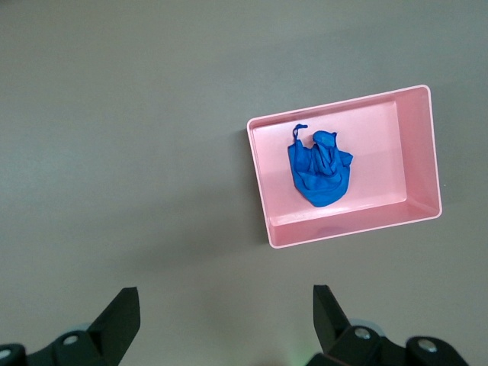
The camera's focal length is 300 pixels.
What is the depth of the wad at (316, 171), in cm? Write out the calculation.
True size ≈ 14.5 cm
Edges: (310, 201), (326, 132)
Size in pixels = √((326 - 310)² + (201 - 132)²) = 71 px
Depth = focal length × true size / size in pixels = 300 × 14.5 / 71 = 61.3 cm
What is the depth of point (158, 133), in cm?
61.3
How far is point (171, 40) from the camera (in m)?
0.584
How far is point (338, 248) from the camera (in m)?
0.647
